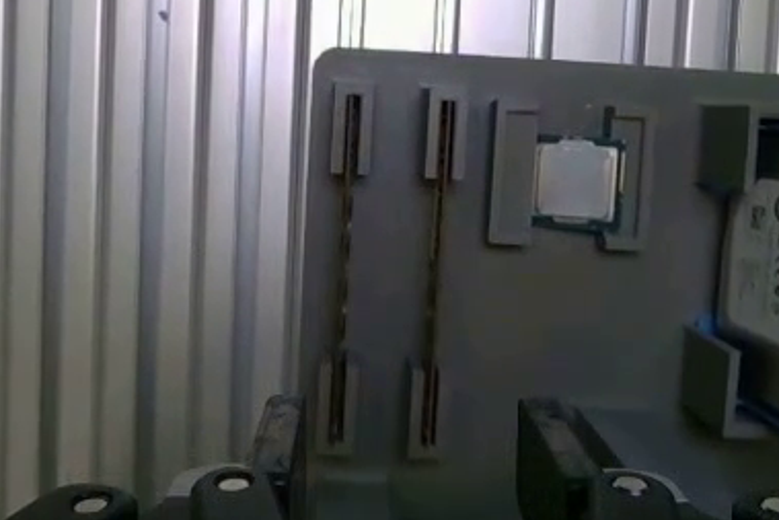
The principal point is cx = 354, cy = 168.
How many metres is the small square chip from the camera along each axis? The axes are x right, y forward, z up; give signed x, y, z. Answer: (0.089, 0.324, -0.006)
